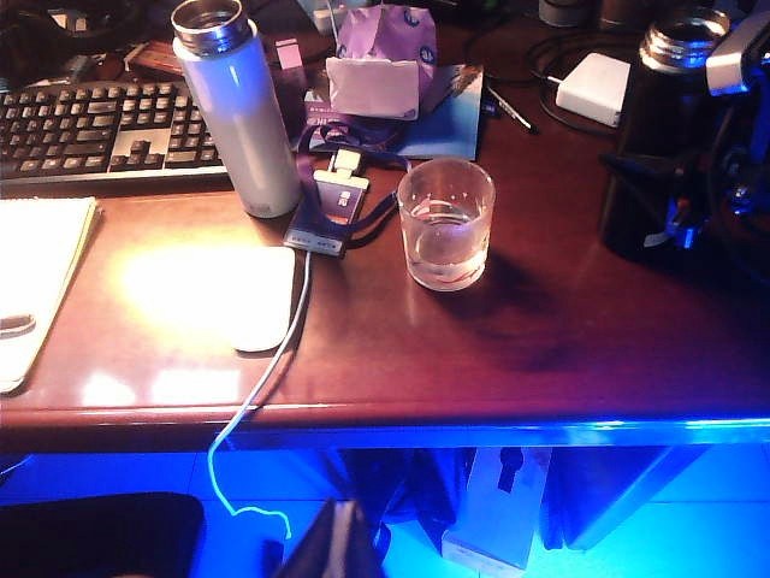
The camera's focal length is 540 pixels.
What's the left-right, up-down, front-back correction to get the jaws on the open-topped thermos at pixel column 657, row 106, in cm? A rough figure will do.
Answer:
19cm right; 1cm up; 33cm forward
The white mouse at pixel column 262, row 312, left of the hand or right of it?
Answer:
left
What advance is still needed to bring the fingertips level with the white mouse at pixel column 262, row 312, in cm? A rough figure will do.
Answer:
35cm
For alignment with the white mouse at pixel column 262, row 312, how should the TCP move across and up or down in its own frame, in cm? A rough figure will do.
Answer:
11cm left; 17cm down
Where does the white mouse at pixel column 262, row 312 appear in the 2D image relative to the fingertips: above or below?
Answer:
above
